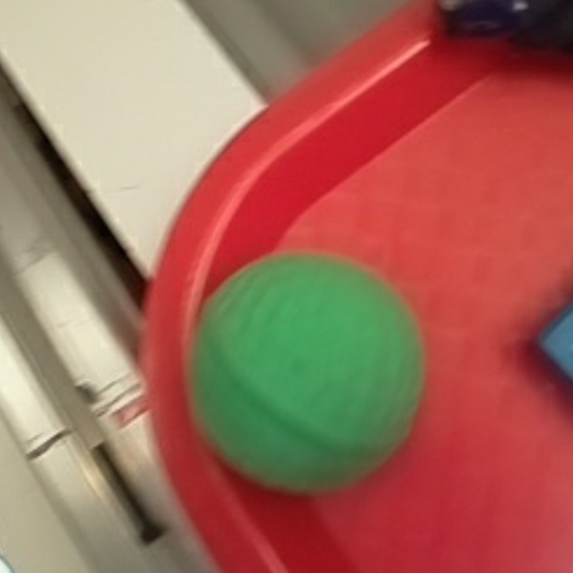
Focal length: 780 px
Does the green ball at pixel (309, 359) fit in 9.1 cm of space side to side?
yep

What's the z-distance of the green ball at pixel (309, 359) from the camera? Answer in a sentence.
The green ball at pixel (309, 359) sits 12.6 cm from the camera.

